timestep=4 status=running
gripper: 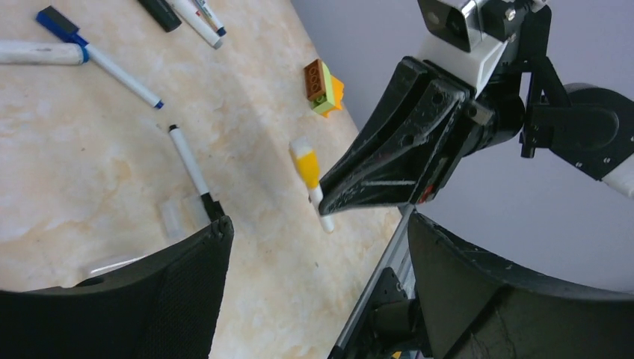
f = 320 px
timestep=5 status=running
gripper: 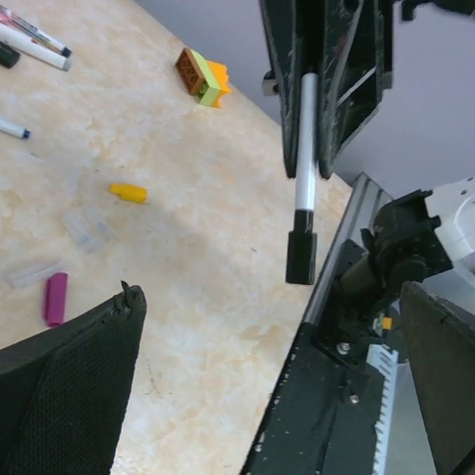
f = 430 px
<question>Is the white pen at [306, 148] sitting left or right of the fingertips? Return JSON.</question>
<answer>{"estimate": "right"}</answer>
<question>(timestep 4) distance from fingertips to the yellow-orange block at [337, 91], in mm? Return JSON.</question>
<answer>{"estimate_mm": 423}</answer>
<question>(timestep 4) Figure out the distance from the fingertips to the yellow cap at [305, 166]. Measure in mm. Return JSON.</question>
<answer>{"estimate_mm": 54}</answer>
